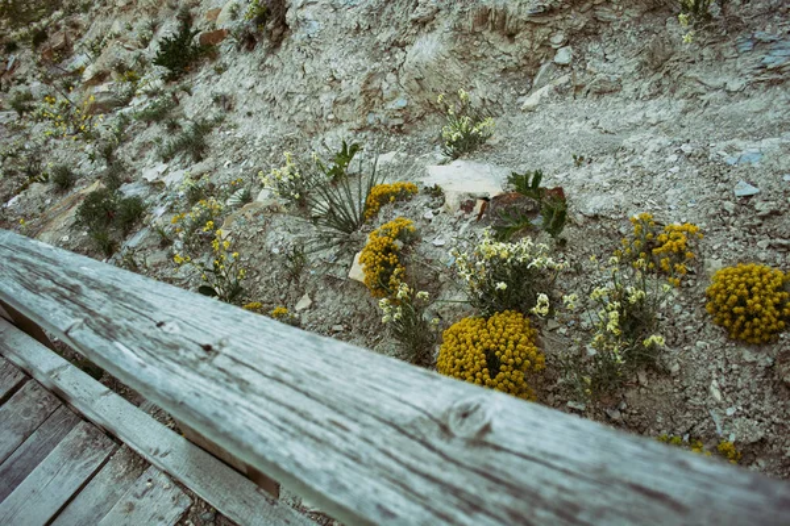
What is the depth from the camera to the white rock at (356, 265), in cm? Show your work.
Edges: (359, 251), (359, 282)
Real size parallel to the image plane: about 26.2 cm
Size in the image = 282 - 251 = 31 px
Focal length: about 450 px
Distance from the camera = focal length * real size / size in the image = 450 * 26.2 / 31 = 380.3 cm
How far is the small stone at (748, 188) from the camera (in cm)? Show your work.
Edges: (733, 190), (759, 190)
Real size parallel to the image plane: about 17.6 cm
Size in the image = 759 - 733 = 26 px
Distance from the camera = focal length * real size / size in the image = 450 * 17.6 / 26 = 304.6 cm
